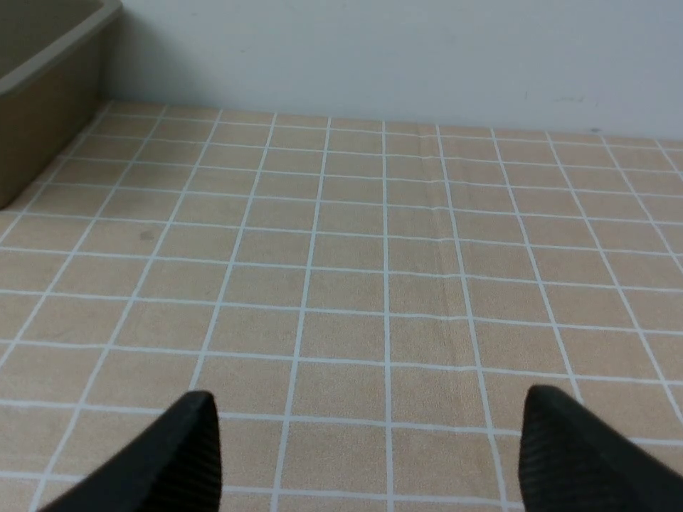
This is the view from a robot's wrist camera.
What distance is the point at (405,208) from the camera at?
roughly 458 mm

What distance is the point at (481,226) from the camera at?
roughly 444 mm

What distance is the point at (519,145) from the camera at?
roughly 552 mm

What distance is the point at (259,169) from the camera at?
roughly 493 mm

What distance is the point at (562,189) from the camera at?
roughly 492 mm

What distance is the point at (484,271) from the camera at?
roughly 402 mm

